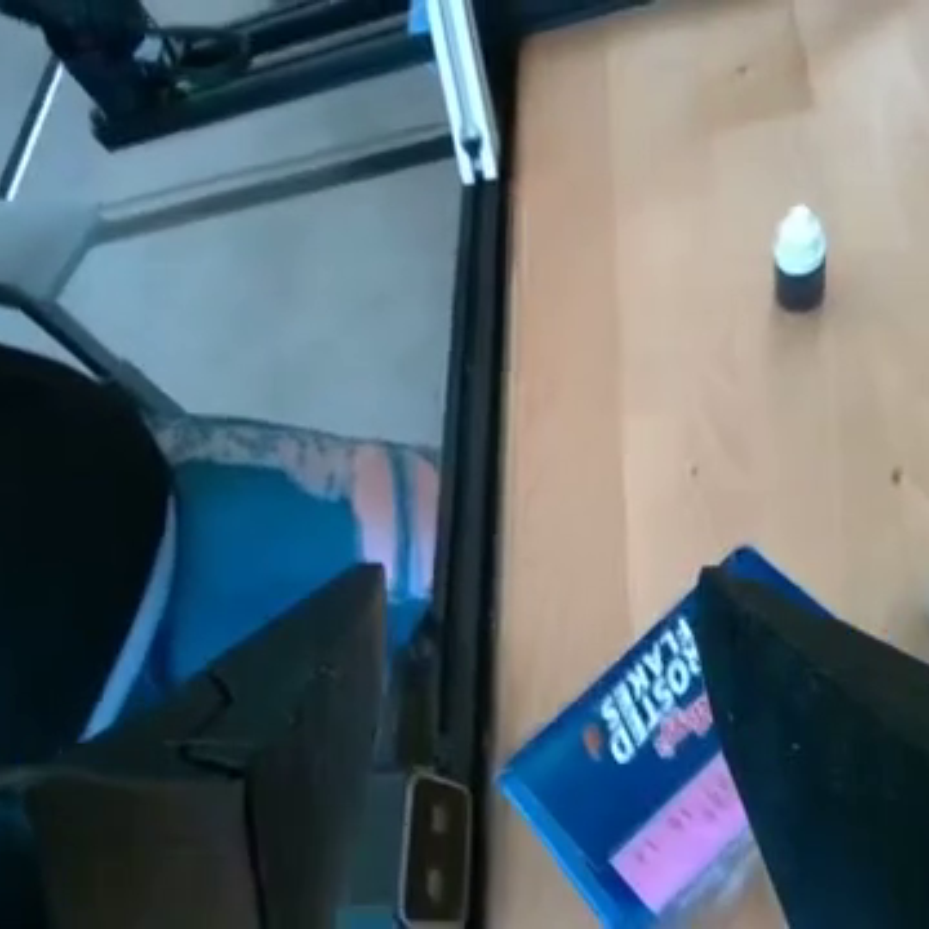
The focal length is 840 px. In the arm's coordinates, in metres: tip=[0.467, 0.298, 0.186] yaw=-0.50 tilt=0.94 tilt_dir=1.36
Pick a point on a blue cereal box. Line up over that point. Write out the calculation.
Blue cereal box: at (643, 759)
Spot straight below the gripper: (653, 717)
Offset right in the picture ≈ -0.002 m
Offset up in the picture ≈ -0.008 m
Picture right, in the arm's axes = (cos(yaw), sin(yaw)) = (cos(-0.50), sin(-0.50)) = (0.878, -0.479)
Picture up, in the arm's axes = (-sin(yaw), cos(yaw)) = (0.479, 0.878)
Move = offset right × picture right + offset up × picture up = -0.002 × (0.878, -0.479) + (-0.008) × (0.479, 0.878) = (-0.006, -0.006) m
New position = tip + move = (0.467, 0.298) + (-0.006, -0.006) = (0.461, 0.292) m
Length of the move = √((-0.006)² + (-0.006)²) = 0.008 m
Lined up before the move (within 0.02 m)? 0.008 < 0.02, so yes
